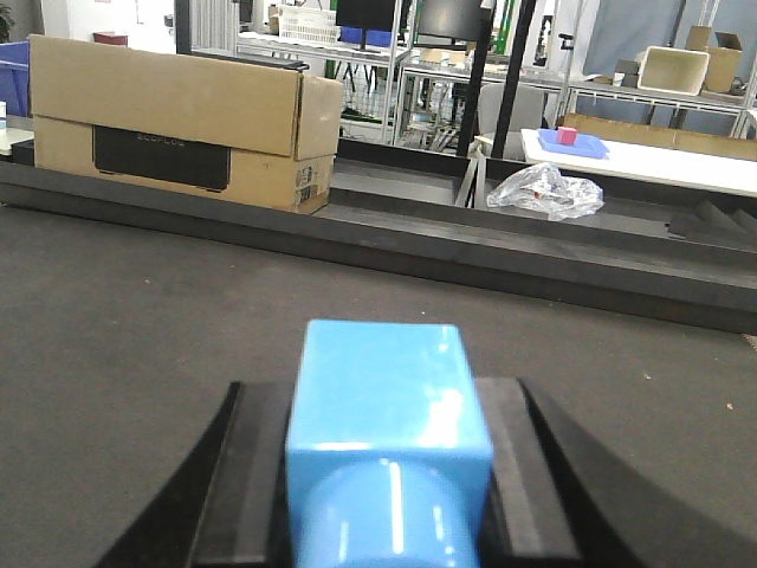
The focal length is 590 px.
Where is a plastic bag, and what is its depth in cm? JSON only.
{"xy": [537, 188], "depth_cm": 154.2}
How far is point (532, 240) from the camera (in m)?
1.09
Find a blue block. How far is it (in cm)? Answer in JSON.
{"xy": [390, 450], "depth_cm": 8.2}
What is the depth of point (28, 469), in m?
0.51
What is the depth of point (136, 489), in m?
0.50
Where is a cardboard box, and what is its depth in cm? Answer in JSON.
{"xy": [227, 130], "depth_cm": 92.0}
